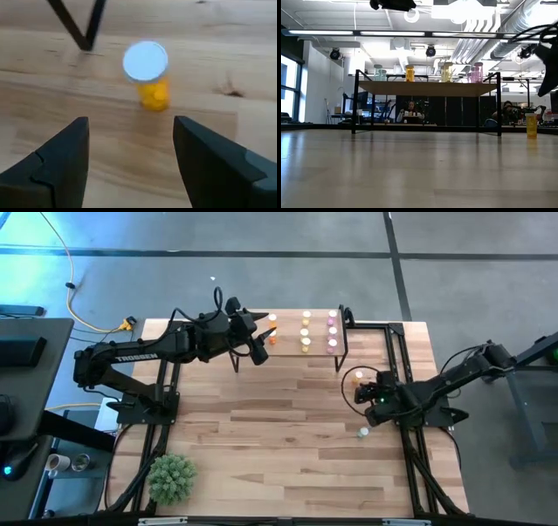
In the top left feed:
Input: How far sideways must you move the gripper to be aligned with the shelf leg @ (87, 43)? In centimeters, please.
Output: left: 3.0 centimeters
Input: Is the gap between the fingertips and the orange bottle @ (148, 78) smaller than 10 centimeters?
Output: yes
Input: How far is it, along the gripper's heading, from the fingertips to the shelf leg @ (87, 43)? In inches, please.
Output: ~5.5 inches
